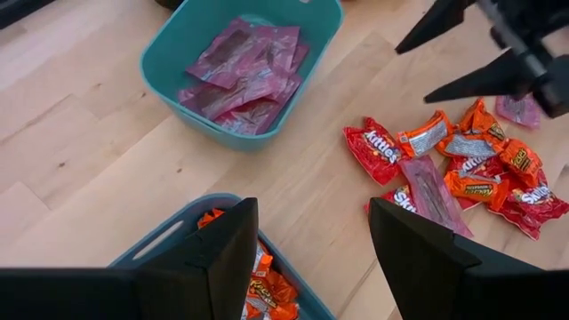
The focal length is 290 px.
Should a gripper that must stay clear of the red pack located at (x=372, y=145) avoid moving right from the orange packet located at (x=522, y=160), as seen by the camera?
no
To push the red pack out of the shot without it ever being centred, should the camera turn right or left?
left
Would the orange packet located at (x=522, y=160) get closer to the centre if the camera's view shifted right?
yes
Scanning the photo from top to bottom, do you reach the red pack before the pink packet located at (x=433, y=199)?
yes
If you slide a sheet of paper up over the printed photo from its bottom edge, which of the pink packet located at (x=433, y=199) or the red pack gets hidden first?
the pink packet
